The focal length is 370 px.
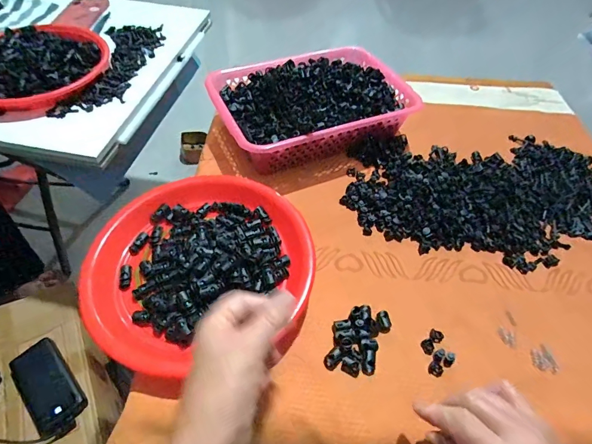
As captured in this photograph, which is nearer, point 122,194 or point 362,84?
point 362,84

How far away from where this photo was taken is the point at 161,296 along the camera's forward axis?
0.408m

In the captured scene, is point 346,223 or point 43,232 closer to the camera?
point 346,223

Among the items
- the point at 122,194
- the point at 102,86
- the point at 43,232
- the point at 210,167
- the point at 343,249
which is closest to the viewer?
the point at 343,249

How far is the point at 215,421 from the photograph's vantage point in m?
0.240

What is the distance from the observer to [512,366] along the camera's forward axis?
1.365 ft

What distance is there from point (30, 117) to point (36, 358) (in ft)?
1.370

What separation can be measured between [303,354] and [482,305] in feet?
0.760

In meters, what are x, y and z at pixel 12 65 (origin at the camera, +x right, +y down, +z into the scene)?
(-0.477, -0.264, 0.616)

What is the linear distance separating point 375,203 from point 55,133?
51.4cm

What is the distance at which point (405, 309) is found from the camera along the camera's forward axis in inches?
17.67

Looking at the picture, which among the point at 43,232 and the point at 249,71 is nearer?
the point at 249,71

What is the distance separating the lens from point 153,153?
1.236 metres

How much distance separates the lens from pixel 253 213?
1.592 ft

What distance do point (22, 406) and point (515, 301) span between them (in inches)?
31.37

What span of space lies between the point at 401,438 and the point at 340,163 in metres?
0.384

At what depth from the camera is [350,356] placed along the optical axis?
39.9 centimetres

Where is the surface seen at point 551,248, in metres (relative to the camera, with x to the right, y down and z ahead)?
(0.347, 0.036, 0.509)

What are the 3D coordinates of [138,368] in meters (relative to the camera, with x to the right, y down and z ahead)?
(-0.156, 0.145, 0.366)

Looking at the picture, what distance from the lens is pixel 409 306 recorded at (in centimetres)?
45.3

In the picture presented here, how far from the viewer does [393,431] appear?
36.6cm

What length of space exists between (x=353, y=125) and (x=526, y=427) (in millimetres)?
414

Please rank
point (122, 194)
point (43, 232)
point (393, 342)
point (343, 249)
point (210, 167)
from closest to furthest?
point (393, 342), point (343, 249), point (210, 167), point (43, 232), point (122, 194)
